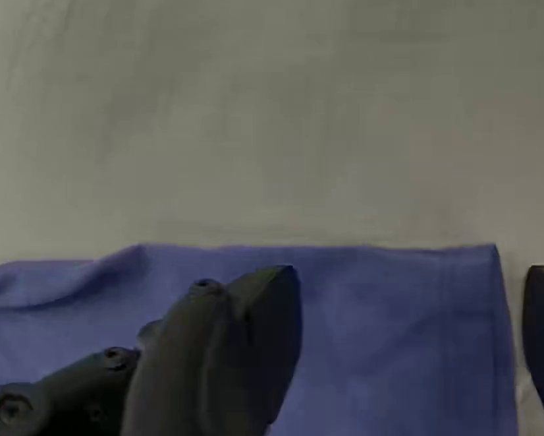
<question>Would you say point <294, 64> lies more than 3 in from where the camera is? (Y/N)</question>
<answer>Y</answer>
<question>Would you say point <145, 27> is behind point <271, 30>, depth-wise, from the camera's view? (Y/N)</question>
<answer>Y</answer>
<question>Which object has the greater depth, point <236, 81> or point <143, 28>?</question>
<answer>Farther: point <143, 28></answer>
